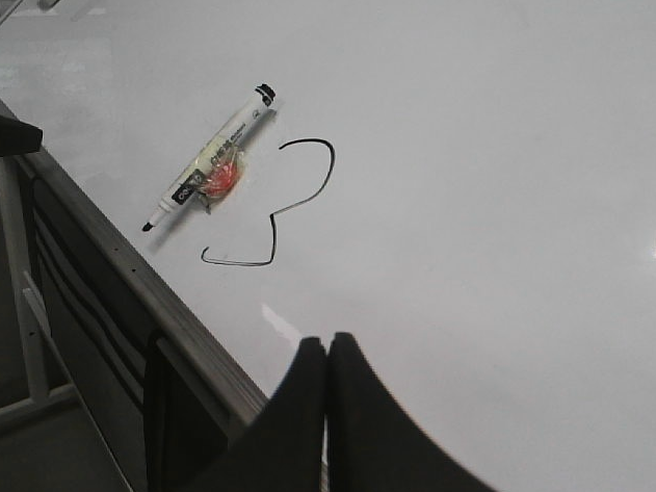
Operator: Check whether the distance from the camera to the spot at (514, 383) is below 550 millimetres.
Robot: yes
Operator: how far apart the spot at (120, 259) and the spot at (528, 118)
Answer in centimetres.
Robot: Somewhere around 29.7 centimetres.
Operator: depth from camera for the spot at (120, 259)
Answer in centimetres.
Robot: Roughly 38.3 centimetres.
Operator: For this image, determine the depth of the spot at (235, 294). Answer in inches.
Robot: Roughly 13.1 inches from the viewpoint.
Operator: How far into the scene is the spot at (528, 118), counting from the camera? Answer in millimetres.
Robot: Depth: 300 millimetres.
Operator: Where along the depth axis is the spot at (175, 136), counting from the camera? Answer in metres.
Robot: 0.424 metres.
